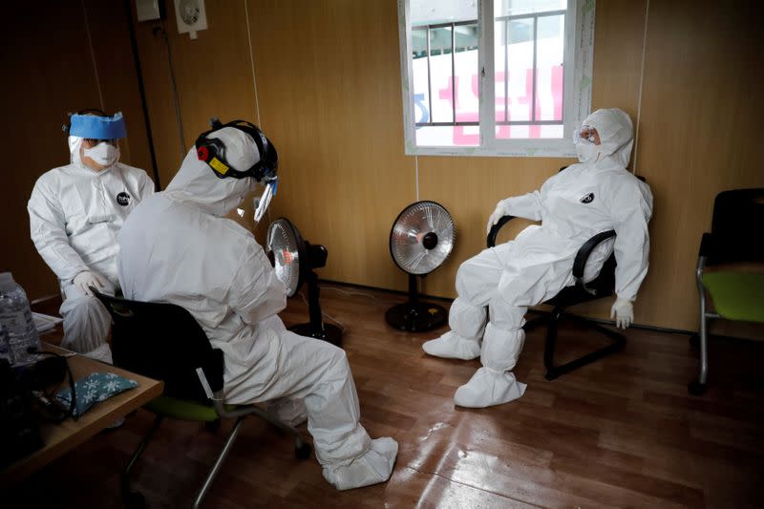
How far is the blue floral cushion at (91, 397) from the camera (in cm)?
130.1
